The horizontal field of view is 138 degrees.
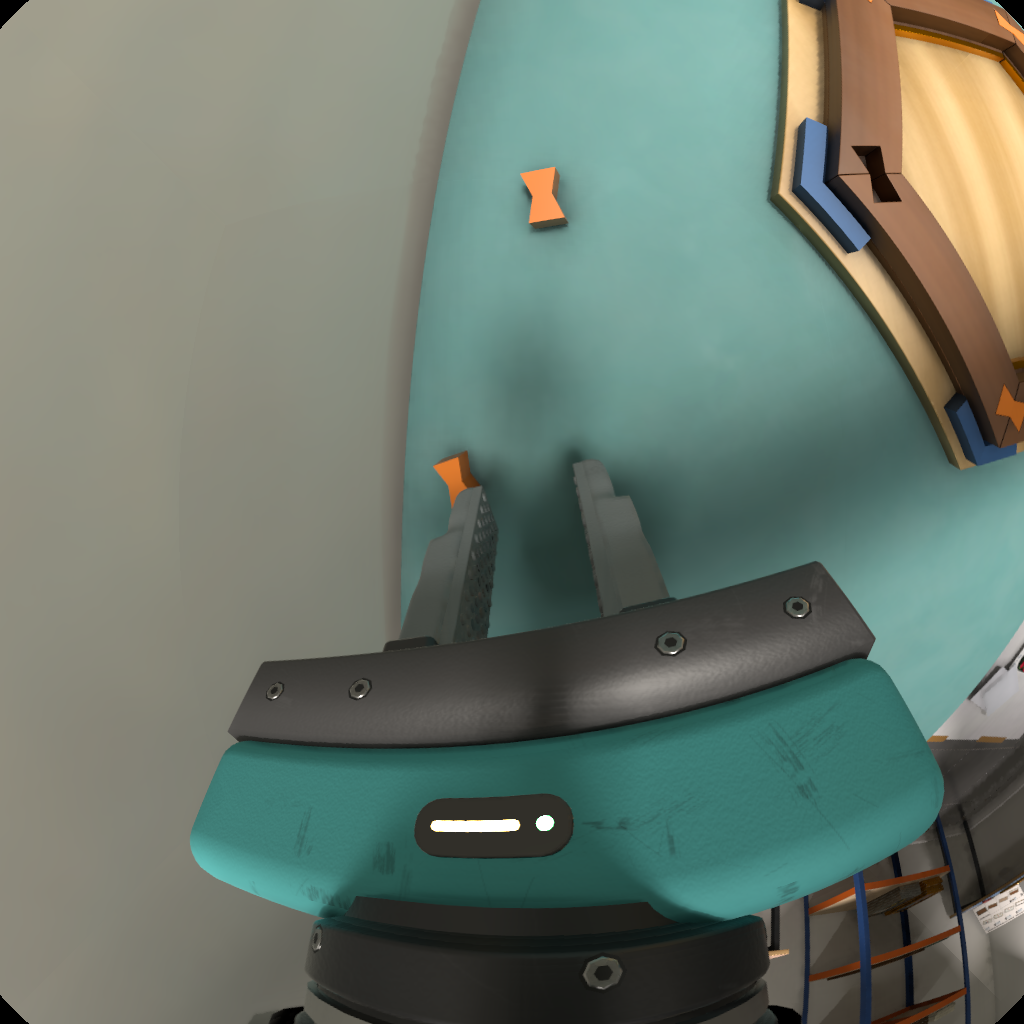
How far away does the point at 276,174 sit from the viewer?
0.293ft

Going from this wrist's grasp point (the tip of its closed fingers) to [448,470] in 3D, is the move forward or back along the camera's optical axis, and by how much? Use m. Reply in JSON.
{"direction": "forward", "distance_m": 0.054}

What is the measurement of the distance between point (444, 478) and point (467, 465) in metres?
0.01

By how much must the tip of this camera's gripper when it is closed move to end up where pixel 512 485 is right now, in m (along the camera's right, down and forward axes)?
(-0.008, -0.008, 0.065)

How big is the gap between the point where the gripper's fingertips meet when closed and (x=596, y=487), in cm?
3.2

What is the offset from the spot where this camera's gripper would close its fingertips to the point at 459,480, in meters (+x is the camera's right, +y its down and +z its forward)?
(-0.034, -0.010, 0.055)

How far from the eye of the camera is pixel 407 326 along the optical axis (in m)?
0.21

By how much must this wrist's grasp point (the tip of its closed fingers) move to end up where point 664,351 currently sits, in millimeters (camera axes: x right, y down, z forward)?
(59, -66, 17)

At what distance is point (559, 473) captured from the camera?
20.8cm

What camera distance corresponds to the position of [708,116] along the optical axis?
114 mm

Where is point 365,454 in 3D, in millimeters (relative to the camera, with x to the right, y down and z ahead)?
(-75, -30, 208)

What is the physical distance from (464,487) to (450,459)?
1.5 centimetres

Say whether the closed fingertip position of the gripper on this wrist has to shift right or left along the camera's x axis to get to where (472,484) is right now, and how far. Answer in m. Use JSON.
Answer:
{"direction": "left", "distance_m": 0.028}

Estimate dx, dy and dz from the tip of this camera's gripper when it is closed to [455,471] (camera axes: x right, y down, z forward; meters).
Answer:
(-0.036, -0.015, 0.054)

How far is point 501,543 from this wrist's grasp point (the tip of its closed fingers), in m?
0.09

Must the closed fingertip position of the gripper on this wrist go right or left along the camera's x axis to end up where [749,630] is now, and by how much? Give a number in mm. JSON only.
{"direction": "right", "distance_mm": 26}

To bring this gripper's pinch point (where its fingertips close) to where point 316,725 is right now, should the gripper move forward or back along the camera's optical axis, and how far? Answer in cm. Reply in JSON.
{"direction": "back", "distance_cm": 9.3}

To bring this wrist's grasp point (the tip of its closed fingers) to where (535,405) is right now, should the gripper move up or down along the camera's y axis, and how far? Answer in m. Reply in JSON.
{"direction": "up", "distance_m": 0.045}

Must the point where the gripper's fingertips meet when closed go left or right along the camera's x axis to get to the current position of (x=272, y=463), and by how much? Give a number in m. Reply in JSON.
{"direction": "left", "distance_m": 0.098}
